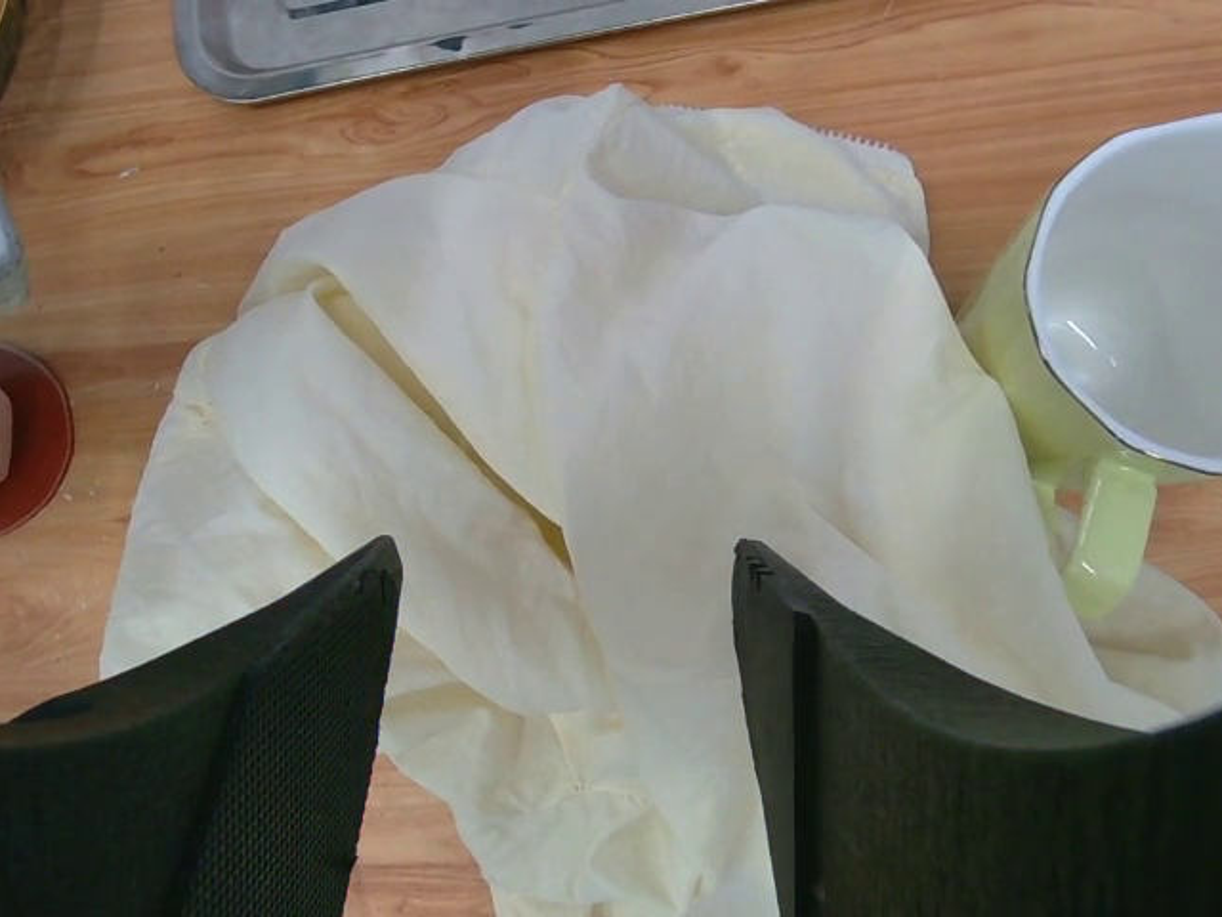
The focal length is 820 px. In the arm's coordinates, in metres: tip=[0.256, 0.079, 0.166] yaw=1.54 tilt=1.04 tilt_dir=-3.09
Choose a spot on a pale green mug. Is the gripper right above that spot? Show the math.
Pale green mug: at (1190, 323)
Spot straight below the gripper: (611, 570)
Offset right in the image ≈ 0.171 m
Offset up in the image ≈ 0.075 m
Image right, in the arm's axes = (cos(yaw), sin(yaw)) = (cos(1.54), sin(1.54)) = (0.031, 1.000)
Image up, in the arm's axes = (-sin(yaw), cos(yaw)) = (-1.000, 0.031)
Move = offset right * image right + offset up * image up = 0.171 * (0.031, 1.000) + 0.075 * (-1.000, 0.031) = (-0.070, 0.173) m
Goal = tip + move = (0.256, 0.079) + (-0.070, 0.173) = (0.186, 0.252) m
Distance to move = sqrt((-0.070)^2 + 0.173^2) = 0.187 m
Lined up (within 0.02 m)? 0.187 >= 0.02, so no
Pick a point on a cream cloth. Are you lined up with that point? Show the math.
Cream cloth: at (623, 310)
Spot straight below the gripper: (611, 570)
Offset right in the image ≈ 0.002 m
Offset up in the image ≈ 0.070 m
Image right, in the arm's axes = (cos(yaw), sin(yaw)) = (cos(1.54), sin(1.54)) = (0.031, 1.000)
Image up, in the arm's axes = (-sin(yaw), cos(yaw)) = (-1.000, 0.031)
Move = offset right * image right + offset up * image up = 0.002 * (0.031, 1.000) + 0.070 * (-1.000, 0.031) = (-0.070, 0.004) m
Goal = tip + move = (0.256, 0.079) + (-0.070, 0.004) = (0.186, 0.083) m
Distance to move = sqrt((-0.070)^2 + 0.004^2) = 0.070 m
Lined up (within 0.02 m)? 0.070 >= 0.02, so no
